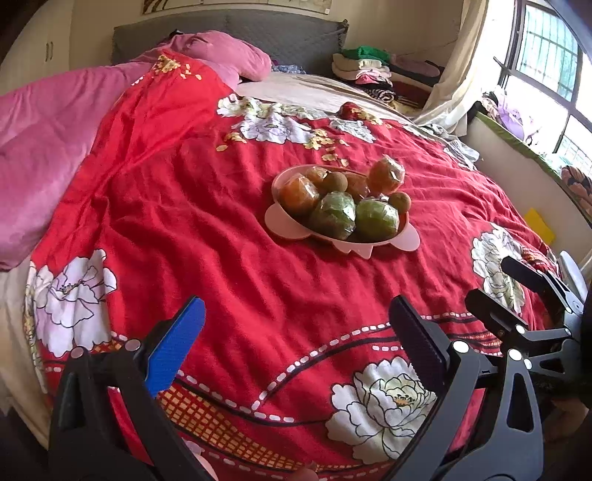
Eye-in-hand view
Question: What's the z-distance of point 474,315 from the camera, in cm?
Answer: Approx. 11.2 centimeters.

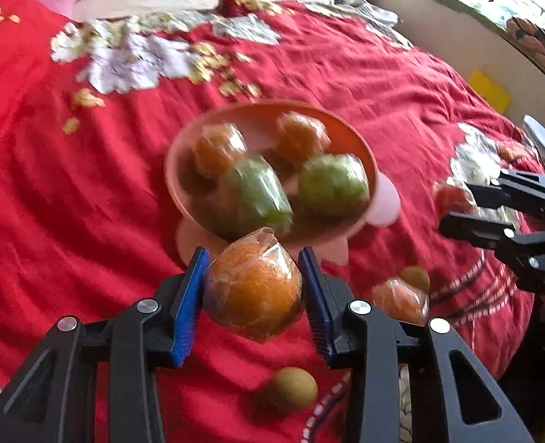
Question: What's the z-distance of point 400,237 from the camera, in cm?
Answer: Approx. 19.3 centimeters.

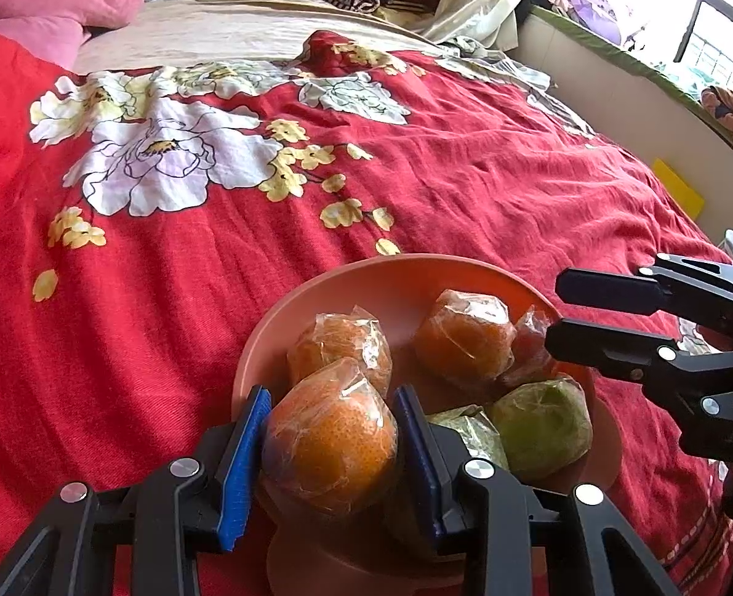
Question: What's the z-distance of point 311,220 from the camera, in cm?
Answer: Approx. 19.5 centimeters.

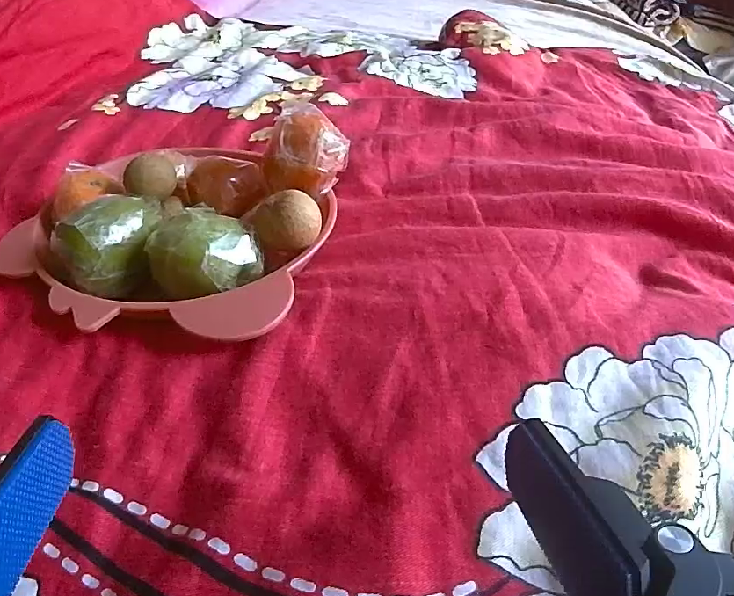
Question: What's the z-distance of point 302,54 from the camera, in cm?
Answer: Approx. 48.0 centimeters.

